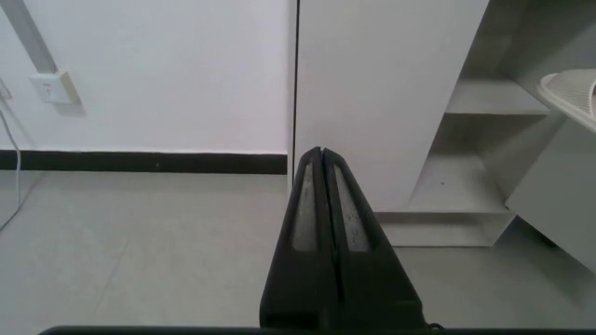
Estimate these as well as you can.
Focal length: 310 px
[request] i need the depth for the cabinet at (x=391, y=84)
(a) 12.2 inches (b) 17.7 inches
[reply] b
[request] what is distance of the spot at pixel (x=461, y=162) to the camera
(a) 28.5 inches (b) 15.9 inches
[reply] a
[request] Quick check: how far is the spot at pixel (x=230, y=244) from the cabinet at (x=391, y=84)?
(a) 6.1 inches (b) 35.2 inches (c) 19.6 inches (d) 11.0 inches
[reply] c
